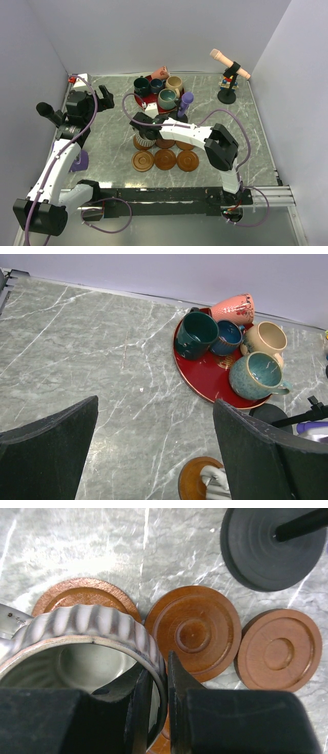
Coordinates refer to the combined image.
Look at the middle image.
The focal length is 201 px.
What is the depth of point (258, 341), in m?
0.475
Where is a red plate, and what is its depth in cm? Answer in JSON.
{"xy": [205, 379], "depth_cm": 49.2}
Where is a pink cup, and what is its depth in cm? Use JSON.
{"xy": [233, 305], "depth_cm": 51.2}
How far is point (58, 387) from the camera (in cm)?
40.8
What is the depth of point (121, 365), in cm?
46.1
